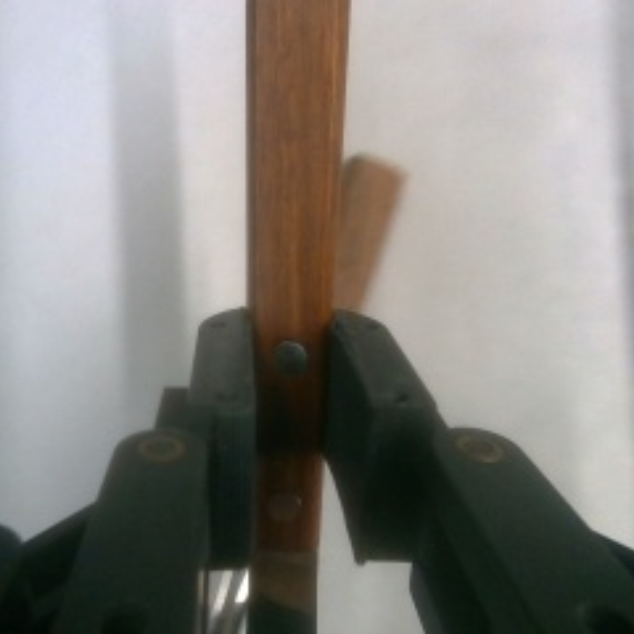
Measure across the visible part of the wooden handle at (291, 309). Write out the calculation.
Real span ≈ 1.1 cm
Endpoints: (252, 309), (331, 309)
Span in the image = 331 − 252 = 79 px
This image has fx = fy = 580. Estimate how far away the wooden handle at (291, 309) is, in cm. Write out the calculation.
Depth = focal length × real span ÷ span in the image = 580 × 1.1 ÷ 79 = 8.1 cm
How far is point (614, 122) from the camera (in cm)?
18.5
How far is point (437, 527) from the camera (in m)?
0.066
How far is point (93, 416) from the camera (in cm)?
14.9
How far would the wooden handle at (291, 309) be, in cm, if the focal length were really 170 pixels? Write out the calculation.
Depth = focal length × real span ÷ span in the image = 170 × 1.1 ÷ 79 = 2.4 cm
